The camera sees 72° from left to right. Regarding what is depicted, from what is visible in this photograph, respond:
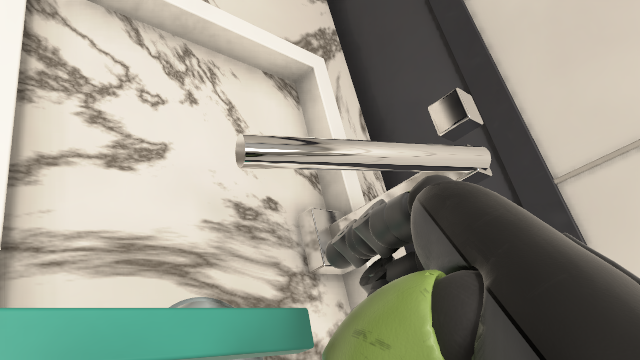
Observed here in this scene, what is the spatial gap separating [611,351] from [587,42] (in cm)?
49.3

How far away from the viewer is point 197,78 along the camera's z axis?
1.432ft

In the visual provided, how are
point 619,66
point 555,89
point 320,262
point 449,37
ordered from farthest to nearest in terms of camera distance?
1. point 449,37
2. point 555,89
3. point 619,66
4. point 320,262

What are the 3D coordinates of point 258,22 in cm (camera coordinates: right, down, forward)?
(-7.8, -19.9, 56.0)

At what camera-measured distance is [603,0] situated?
0.453 m

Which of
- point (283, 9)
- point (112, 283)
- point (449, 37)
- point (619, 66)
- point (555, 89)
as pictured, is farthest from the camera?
point (283, 9)

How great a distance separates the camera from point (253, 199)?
1.349 ft

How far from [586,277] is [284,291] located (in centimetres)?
33.1

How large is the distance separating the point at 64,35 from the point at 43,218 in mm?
162

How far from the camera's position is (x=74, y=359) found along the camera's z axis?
161mm

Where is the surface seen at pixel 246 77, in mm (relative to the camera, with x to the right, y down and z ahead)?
(-81, -113, 490)

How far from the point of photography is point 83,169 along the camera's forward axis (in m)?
0.314

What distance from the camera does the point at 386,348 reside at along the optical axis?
8.5cm

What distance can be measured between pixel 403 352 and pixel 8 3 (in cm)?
34.3

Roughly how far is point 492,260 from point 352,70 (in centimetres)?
64.9

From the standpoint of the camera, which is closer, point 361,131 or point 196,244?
point 196,244

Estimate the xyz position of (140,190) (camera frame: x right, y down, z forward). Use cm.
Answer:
(-13.6, 0.8, 33.7)

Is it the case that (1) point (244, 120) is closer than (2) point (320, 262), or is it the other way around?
(2) point (320, 262)

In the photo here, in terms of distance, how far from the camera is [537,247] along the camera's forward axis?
0.274 feet

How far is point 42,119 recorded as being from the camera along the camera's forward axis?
0.311 metres

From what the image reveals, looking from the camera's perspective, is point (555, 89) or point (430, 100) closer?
point (555, 89)

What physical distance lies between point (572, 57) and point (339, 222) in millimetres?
303

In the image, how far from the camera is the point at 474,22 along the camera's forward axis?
55.8cm
